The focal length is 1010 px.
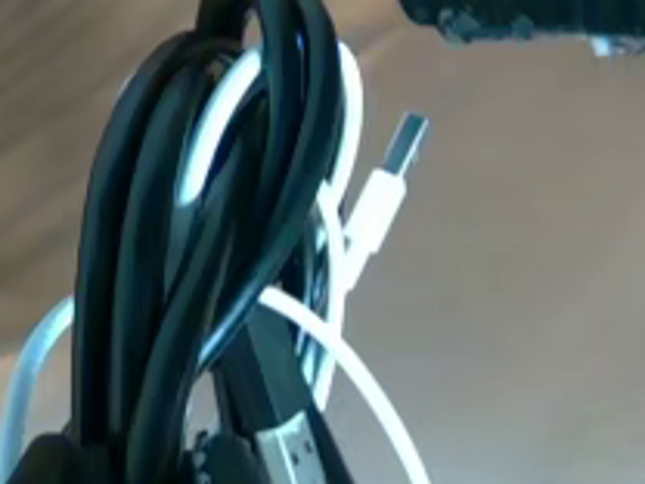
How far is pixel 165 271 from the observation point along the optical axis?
100 mm

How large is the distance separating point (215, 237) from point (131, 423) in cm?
2.2

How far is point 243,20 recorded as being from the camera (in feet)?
0.422

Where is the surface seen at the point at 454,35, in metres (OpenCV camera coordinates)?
(0.016, -0.026, 0.131)

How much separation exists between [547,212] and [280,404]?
0.634ft

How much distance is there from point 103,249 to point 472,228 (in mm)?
233

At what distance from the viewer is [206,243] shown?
10.2 centimetres

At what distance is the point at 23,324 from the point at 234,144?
0.585ft

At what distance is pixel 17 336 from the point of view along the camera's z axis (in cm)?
27.0

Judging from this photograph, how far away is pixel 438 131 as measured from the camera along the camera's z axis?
0.326 metres

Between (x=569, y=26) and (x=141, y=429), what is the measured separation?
0.232 feet

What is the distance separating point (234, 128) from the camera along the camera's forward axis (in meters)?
0.112

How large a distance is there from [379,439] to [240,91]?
0.204 meters

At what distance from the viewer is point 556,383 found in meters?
0.327

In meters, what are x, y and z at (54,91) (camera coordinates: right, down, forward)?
(-0.078, -0.043, 0.283)

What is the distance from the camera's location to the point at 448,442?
0.311 m

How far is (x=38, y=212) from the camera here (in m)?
0.276

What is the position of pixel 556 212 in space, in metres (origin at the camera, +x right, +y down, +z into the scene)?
(0.072, -0.010, 0.336)
